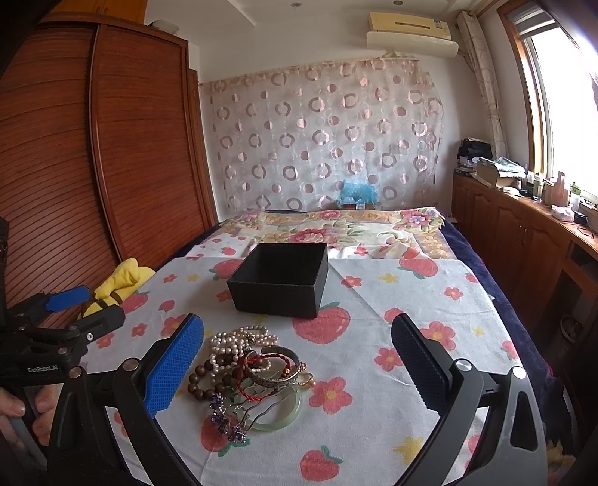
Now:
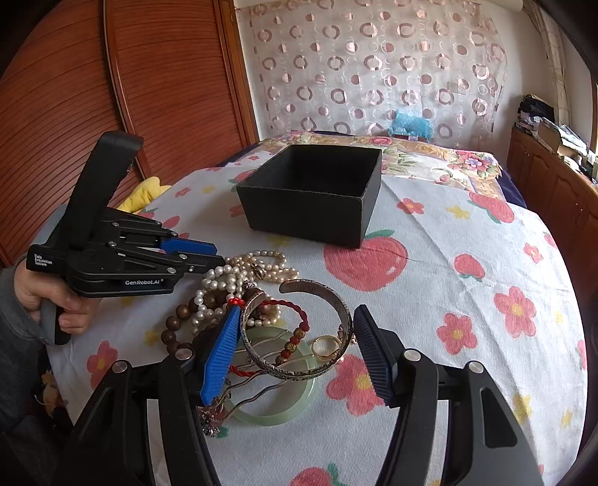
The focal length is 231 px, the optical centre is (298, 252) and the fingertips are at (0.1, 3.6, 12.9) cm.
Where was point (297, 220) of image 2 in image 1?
[272, 304]
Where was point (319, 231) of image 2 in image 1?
[287, 309]
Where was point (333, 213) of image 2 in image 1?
[296, 298]
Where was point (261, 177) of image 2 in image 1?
[241, 272]
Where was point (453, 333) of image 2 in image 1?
[386, 359]
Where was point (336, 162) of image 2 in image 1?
[293, 257]
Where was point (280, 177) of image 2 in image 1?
[254, 271]
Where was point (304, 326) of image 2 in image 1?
[288, 367]
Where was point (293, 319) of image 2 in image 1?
[280, 365]
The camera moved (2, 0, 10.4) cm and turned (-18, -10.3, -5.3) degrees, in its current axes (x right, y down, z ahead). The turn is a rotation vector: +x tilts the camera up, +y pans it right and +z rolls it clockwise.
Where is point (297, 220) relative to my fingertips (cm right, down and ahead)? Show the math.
In image 1: (272, 304)
Lens distortion: too large to triangulate
Estimated depth ≈ 21.7 cm
Right of the camera = (x - centre x) * depth / focal length = (297 - 298) * 21.7 / 231 = -0.1 cm
Down from the camera = (y - centre y) * depth / focal length = (220 - 252) * 21.7 / 231 = -3.0 cm
Offset = (right, down, depth) - fingertips = (-0.1, -3.0, 21.7) - (0.1, 3.6, 12.9) = (-0.2, -6.6, 8.8) cm
If I closed now, would that point be between the fingertips? no
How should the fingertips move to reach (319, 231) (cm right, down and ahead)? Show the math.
In image 1: (287, 309)
Lens distortion: small
With the camera's turn undone = (287, 309) rotated by (18, 10.3, 5.3) degrees = (327, 236)
Parallax in x = 327 - 319 = 8 px, too small to triangulate
Estimated depth ≈ 21.4 cm
Right of the camera = (x - centre x) * depth / focal length = (319 - 298) * 21.4 / 231 = 1.9 cm
Down from the camera = (y - centre y) * depth / focal length = (231 - 252) * 21.4 / 231 = -1.9 cm
Offset = (right, down, depth) - fingertips = (1.9, -1.9, 21.4) - (0.1, 3.6, 12.9) = (1.8, -5.5, 8.5) cm
If I closed now, would that point be between the fingertips? no
